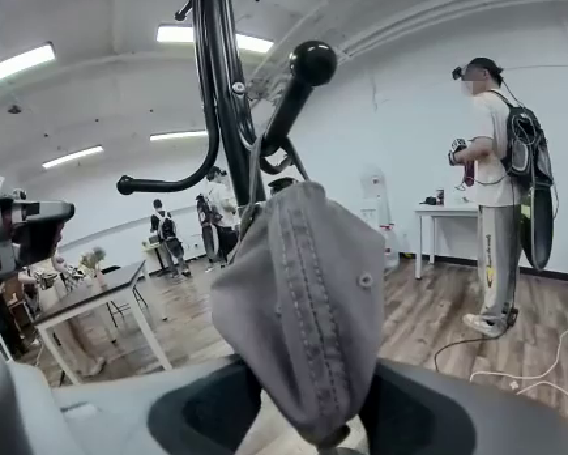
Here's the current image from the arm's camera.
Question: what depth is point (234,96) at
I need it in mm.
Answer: I'd estimate 174mm.

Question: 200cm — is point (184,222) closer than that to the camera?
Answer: No

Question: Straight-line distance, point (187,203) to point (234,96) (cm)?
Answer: They're about 563.2cm apart.

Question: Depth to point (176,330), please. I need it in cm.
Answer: Its depth is about 190.8cm.

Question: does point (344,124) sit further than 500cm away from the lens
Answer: No

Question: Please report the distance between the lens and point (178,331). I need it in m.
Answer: About 1.874m from the camera.

